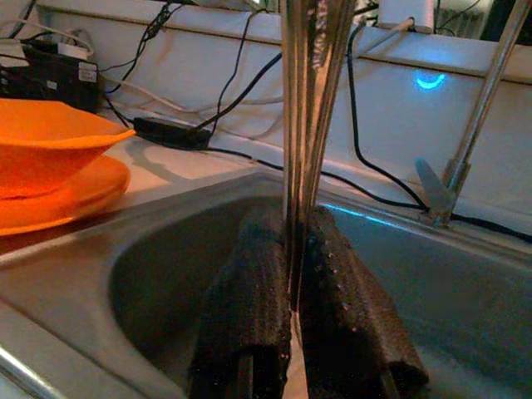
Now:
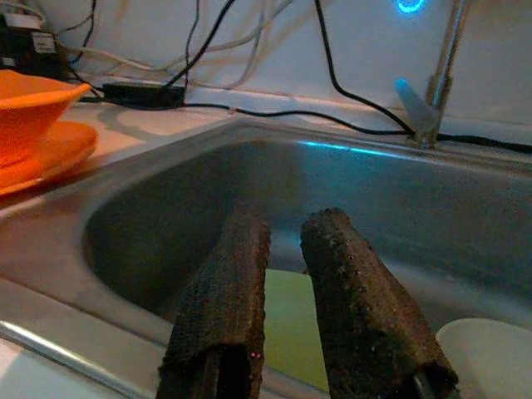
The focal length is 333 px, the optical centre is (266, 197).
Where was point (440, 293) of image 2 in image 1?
[441, 377]
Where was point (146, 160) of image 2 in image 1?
[172, 204]
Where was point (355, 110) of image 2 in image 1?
[372, 178]
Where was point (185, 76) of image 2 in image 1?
[215, 122]
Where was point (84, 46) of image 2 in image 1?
[123, 80]
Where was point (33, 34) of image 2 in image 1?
[79, 64]
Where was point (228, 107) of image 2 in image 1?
[250, 157]
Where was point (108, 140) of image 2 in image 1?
[136, 177]
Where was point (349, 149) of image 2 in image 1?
[364, 216]
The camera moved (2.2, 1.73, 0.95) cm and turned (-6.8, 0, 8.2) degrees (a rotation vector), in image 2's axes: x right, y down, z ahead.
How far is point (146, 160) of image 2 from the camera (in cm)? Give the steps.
Match in image 1: (172, 204)
Lens distortion: small
Without the rotation = (172, 204) rotated by (6.8, 0, -8.2) degrees = (171, 178)
Disparity in x = 171 − 146 = 25 px
Pixels from centre = 171 − 266 = -95 px
Depth = (focal length × move right − pixels from centre × move ahead) / disparity = (333 × 2.2 − (-95) × 0.95) / 25 = (732.6 − (-90.25)) / 25 = 822.85 / 25 = 32.9 cm
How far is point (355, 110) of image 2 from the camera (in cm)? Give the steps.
Match in image 1: (372, 178)
Lens distortion: small
Without the rotation = (372, 178) rotated by (6.8, 0, -8.2) degrees = (367, 123)
Disparity in y = 123 − 110 = 13 px
Pixels from centre = 123 − 197 = -74 px
Depth = (focal length × move down − pixels from centre × move ahead) / disparity = (333 × 1.73 − (-74) × 0.95) / 13 = (576.09 − (-70.3)) / 13 = 646.39 / 13 = 49.7 cm
